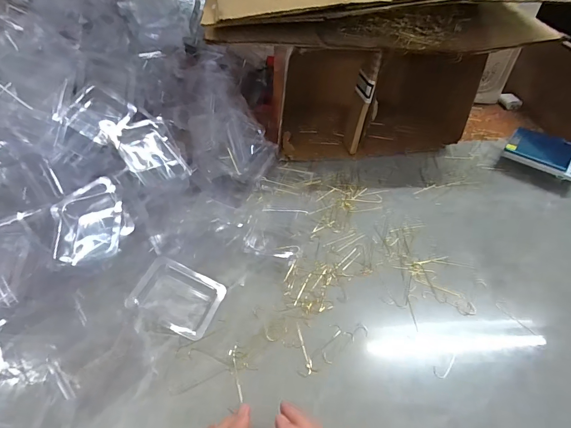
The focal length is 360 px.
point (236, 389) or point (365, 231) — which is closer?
point (236, 389)

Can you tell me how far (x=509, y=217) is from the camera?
0.569m

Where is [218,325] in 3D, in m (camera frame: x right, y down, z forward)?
(-0.078, 0.129, 0.411)

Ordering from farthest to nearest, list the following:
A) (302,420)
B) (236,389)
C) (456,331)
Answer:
(456,331), (236,389), (302,420)

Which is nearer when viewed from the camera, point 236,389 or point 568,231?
point 236,389

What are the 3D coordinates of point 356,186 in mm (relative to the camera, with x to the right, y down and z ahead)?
(124, -48, 615)

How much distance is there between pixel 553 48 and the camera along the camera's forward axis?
2.717 feet

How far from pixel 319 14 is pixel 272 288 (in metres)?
0.380

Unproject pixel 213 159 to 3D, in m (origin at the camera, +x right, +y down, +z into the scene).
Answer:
(-0.111, -0.083, 0.543)

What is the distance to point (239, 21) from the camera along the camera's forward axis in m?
0.490

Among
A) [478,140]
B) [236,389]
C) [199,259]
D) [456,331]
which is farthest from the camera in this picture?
[478,140]

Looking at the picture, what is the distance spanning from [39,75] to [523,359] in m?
0.695

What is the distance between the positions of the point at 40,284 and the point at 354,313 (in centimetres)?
37.9

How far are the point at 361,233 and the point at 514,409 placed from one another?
271mm

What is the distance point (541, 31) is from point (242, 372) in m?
0.661

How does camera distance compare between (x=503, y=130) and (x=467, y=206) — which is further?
(x=503, y=130)

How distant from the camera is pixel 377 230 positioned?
541mm

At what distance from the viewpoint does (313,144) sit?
2.286ft

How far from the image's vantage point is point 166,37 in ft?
1.991

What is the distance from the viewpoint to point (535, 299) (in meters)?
0.457

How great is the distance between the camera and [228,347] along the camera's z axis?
0.395m

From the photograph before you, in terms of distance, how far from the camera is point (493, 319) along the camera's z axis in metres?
0.429

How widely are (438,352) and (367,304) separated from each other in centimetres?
9.2
